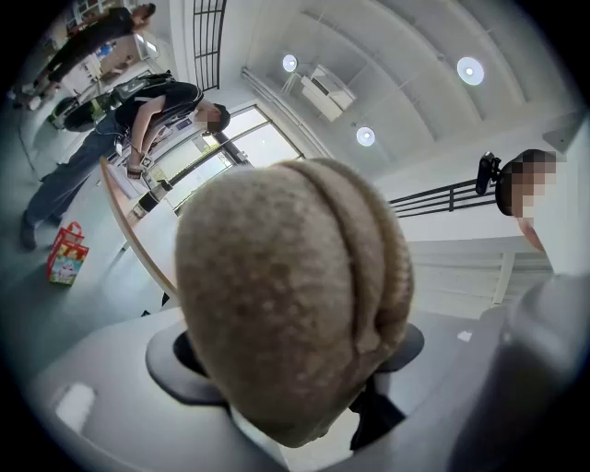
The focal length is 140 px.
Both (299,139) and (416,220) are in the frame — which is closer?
(416,220)

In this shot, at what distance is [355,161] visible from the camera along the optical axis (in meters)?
4.078

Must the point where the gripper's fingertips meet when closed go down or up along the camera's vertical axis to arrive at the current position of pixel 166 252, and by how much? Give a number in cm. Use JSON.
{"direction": "down", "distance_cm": 5.4}

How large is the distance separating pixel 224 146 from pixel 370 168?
4.496 meters

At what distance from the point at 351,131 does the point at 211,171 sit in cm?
427.7

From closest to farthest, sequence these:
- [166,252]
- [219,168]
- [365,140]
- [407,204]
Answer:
[166,252], [407,204], [365,140], [219,168]

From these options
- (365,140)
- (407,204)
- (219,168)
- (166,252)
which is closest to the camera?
(166,252)

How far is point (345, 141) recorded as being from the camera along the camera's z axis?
383.9 cm

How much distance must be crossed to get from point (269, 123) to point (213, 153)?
86.51 inches

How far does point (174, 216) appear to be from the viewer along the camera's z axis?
3.877ft

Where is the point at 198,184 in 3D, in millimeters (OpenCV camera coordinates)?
(-2620, -1310, 3239)

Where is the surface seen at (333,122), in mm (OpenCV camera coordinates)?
(1214, -3515, 3642)

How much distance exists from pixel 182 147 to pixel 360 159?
545.3cm

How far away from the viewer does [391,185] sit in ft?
11.907

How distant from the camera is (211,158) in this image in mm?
3387

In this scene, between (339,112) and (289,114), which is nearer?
(339,112)

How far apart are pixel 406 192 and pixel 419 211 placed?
1.381m

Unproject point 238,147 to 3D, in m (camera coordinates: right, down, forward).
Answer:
(-1.706, -2.593, 3.638)

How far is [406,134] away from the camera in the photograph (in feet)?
8.275

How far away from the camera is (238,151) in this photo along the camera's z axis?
11.717 feet

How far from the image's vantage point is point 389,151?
3.125 meters

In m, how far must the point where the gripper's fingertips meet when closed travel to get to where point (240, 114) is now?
5.675

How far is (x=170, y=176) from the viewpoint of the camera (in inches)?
114.57

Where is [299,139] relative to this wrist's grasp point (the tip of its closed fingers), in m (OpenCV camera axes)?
(0.126, -3.028, 3.838)

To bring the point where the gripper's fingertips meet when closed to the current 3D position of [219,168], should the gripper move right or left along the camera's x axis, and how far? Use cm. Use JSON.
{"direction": "left", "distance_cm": 214.1}

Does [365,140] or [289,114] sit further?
[289,114]

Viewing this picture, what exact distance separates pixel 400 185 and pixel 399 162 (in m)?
0.681
